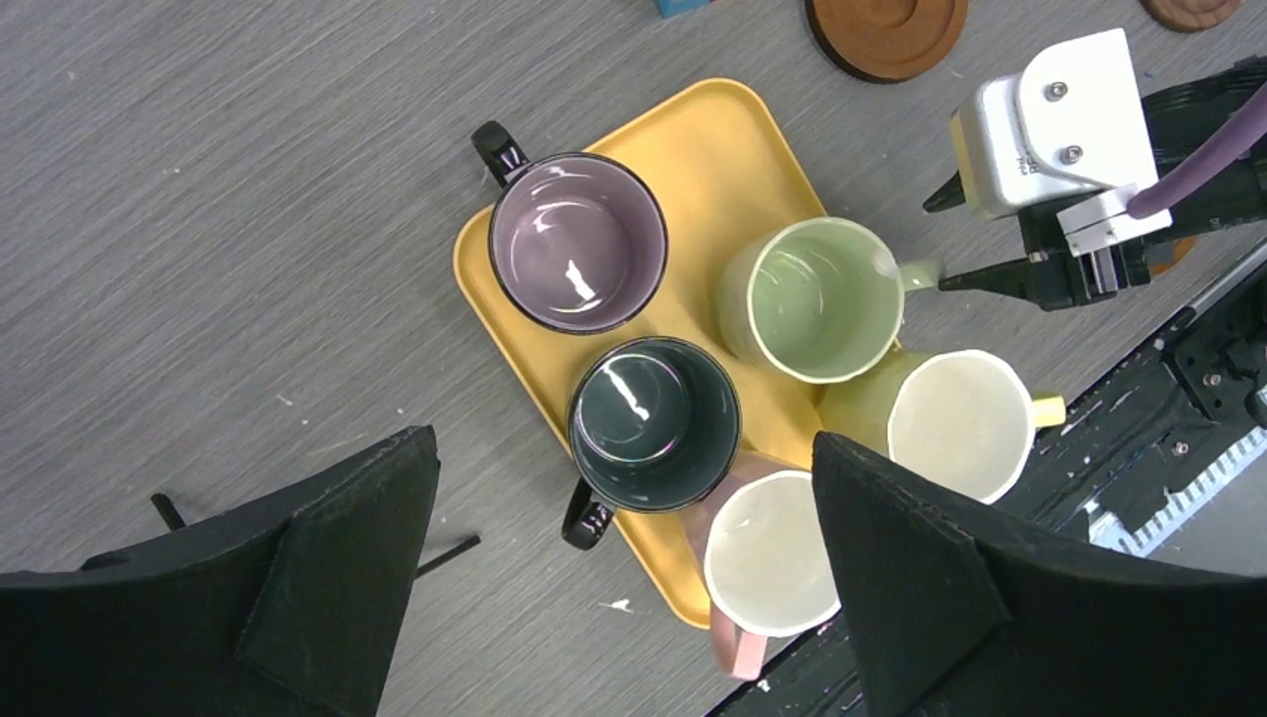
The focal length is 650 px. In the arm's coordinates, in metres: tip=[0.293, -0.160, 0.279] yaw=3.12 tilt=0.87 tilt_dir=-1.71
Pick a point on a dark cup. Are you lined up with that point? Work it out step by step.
Dark cup: at (653, 414)
Where the gripper would land if it went straight down: (577, 395)
Error right in the picture ~ 0.052 m
Error up in the picture ~ -0.017 m
Picture right, in the arm's axes = (cos(yaw), sin(yaw)) = (cos(3.12), sin(3.12)) = (-1.000, 0.022)
Picture up, in the arm's axes = (-sin(yaw), cos(yaw)) = (-0.022, -1.000)
Move = error right * picture right + error up * picture up = 0.052 * (-1.000, 0.022) + (-0.017) * (-0.022, -1.000) = (-0.052, 0.018) m
Goal = tip + move = (0.293, -0.160) + (-0.052, 0.018) = (0.241, -0.142) m
Length of the move = sqrt((-0.052)**2 + 0.018**2) = 0.055 m
Lined up (within 0.02 m)? 0.055 >= 0.02, so no
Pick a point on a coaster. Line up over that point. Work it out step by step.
Coaster: at (886, 38)
Where the gripper would land if it went straight down: (577, 395)
Error right in the picture ~ 0.206 m
Error up in the picture ~ 0.230 m
Picture right, in the arm's axes = (cos(yaw), sin(yaw)) = (cos(3.12), sin(3.12)) = (-1.000, 0.022)
Picture up, in the arm's axes = (-sin(yaw), cos(yaw)) = (-0.022, -1.000)
Move = error right * picture right + error up * picture up = 0.206 * (-1.000, 0.022) + 0.230 * (-0.022, -1.000) = (-0.211, -0.225) m
Goal = tip + move = (0.293, -0.160) + (-0.211, -0.225) = (0.082, -0.385) m
Length of the move = sqrt((-0.211)**2 + (-0.225)**2) = 0.308 m
Lined up before moving (within 0.02 m)? 0.308 >= 0.02, so no
